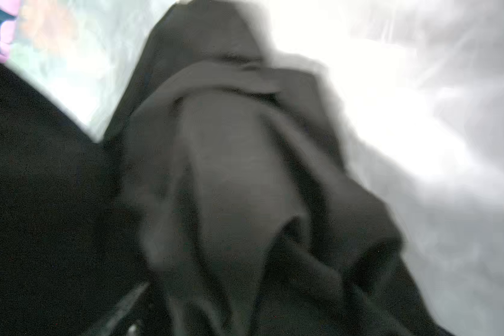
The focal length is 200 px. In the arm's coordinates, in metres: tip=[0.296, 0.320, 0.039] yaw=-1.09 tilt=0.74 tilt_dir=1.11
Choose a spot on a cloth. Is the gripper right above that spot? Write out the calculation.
Cloth: at (337, 309)
Spot straight below the gripper: (263, 273)
Offset right in the image ≈ 0.039 m
Offset up in the image ≈ 0.000 m
Image right, in the arm's axes = (cos(yaw), sin(yaw)) = (cos(-1.09), sin(-1.09)) = (0.462, -0.887)
Image up, in the arm's axes = (-sin(yaw), cos(yaw)) = (0.887, 0.462)
Move = offset right × image right + offset up × image up = 0.039 × (0.462, -0.887) + 0.000 × (0.887, 0.462) = (0.018, -0.035) m
Goal = tip + move = (0.296, 0.320) + (0.018, -0.035) = (0.314, 0.285) m
Length of the move = √(0.018² + (-0.035)²) = 0.039 m
Lined up (within 0.02 m)? 0.039 ≥ 0.02, so no
